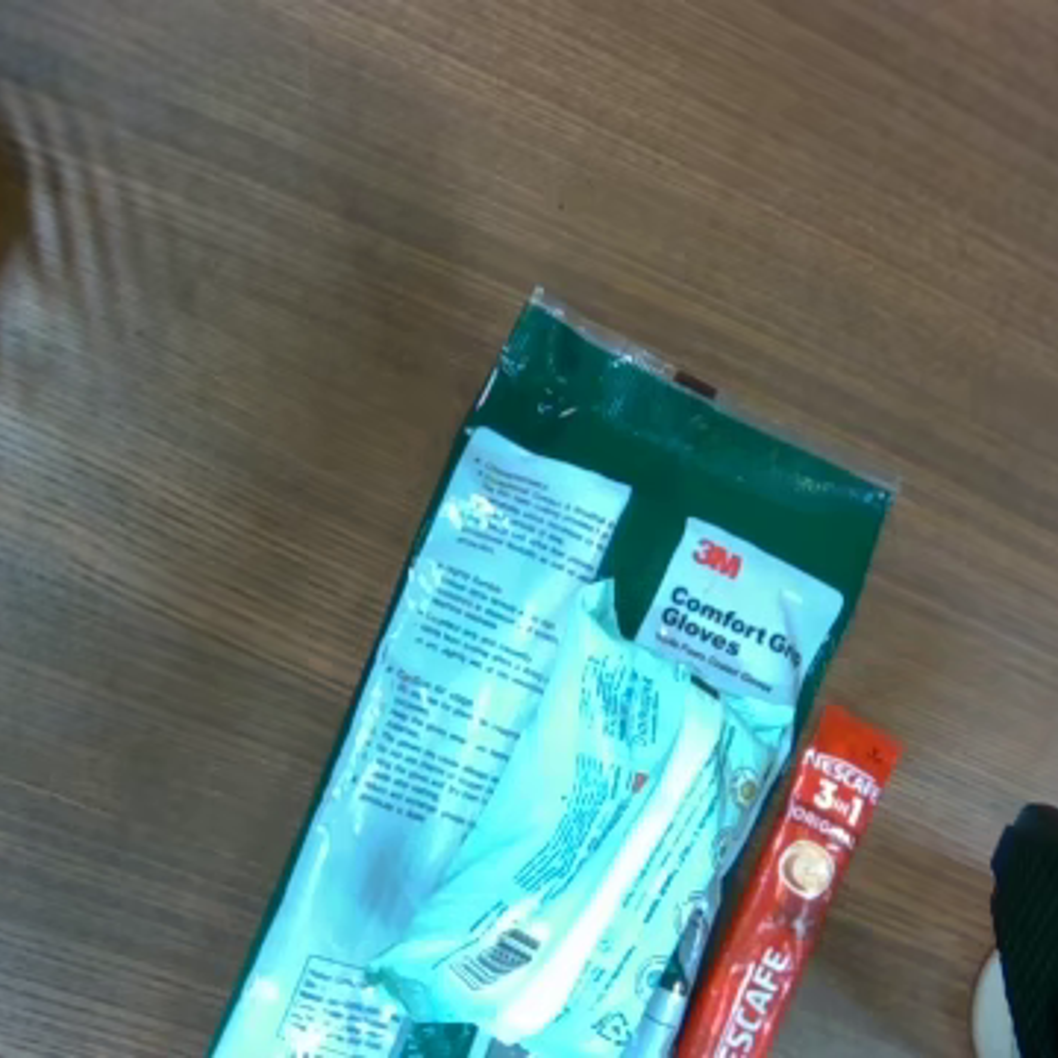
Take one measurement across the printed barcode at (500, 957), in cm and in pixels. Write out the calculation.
Actual span ≈ 2.1 cm
Edge pixels: (463, 980), (533, 937)
Apparent span = sqrt((533 - 463)^2 + (980 - 937)^2) = 82 px
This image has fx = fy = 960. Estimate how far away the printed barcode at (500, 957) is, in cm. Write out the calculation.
Depth = focal length * actual span / apparent span = 960 * 2.1 / 82 = 24.6 cm
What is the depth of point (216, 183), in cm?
29.8
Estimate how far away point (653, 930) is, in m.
0.25
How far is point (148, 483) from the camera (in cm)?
28.2
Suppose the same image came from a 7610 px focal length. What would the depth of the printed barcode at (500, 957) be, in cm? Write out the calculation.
Depth = focal length * actual span / apparent span = 7610 * 2.1 / 82 = 194.9 cm
